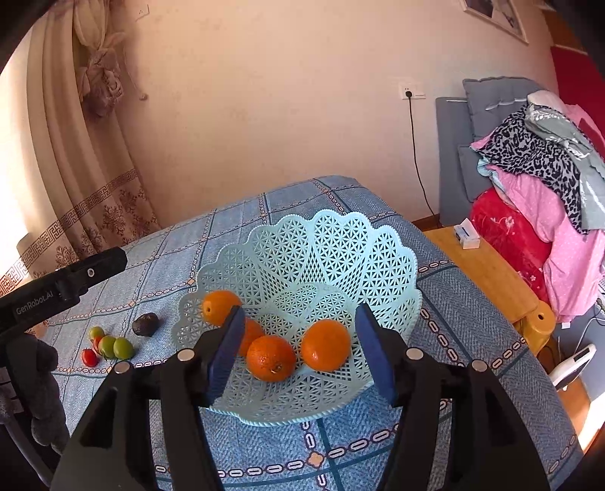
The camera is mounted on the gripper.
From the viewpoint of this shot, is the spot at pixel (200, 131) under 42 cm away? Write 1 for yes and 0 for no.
0

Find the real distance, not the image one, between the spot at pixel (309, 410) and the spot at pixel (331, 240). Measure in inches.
Roughly 7.1 in.

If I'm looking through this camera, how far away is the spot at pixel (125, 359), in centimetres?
The depth is 21.0 cm.

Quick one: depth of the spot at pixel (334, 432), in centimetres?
Close to 12.4 cm.

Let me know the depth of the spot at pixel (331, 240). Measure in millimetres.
It's about 255 mm away.

